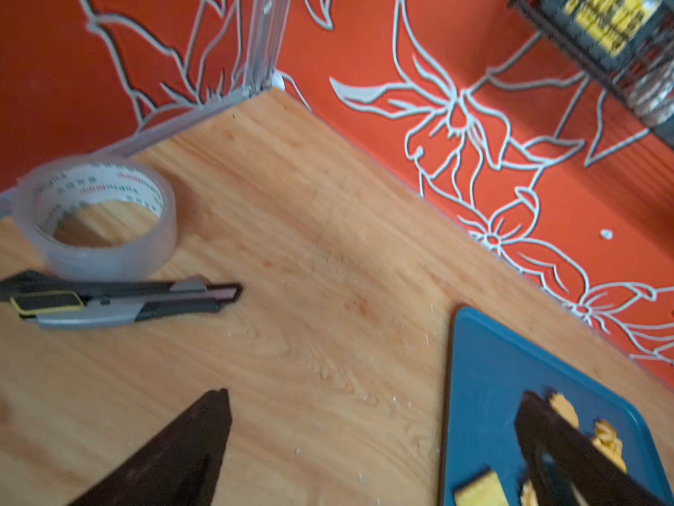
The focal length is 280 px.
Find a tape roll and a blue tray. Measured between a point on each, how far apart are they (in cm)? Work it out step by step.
Tape roll: at (71, 183), depth ≈ 23.0 cm
Blue tray: at (498, 367), depth ≈ 37.4 cm
Gap in the image plane ≈ 45.7 cm
Depth gap = 37.4 - 23.0 = 14.4 cm
Distance = sqrt(gap in the image plane^2 + depth gap^2) = sqrt(45.7^2 + 14.4^2) = 47.9 cm
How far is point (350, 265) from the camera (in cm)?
35.7
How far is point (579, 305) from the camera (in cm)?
56.5
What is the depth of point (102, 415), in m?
0.19
